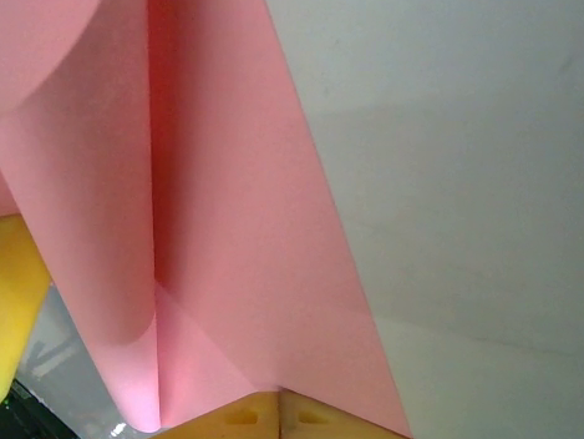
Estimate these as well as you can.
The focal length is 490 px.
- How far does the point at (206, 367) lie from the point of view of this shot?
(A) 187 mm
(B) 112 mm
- (B) 112 mm
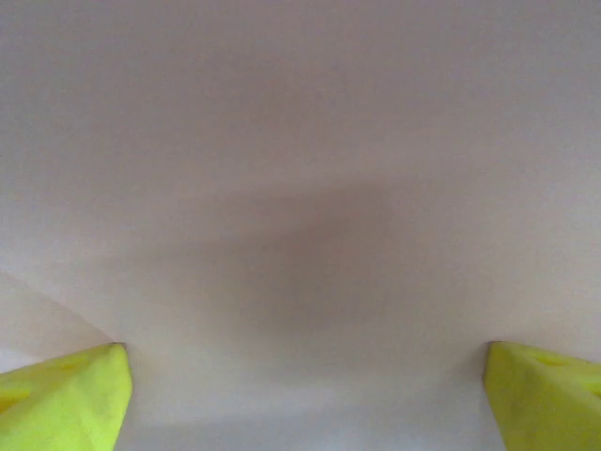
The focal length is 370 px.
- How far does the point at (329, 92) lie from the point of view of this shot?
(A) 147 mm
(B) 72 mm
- (B) 72 mm
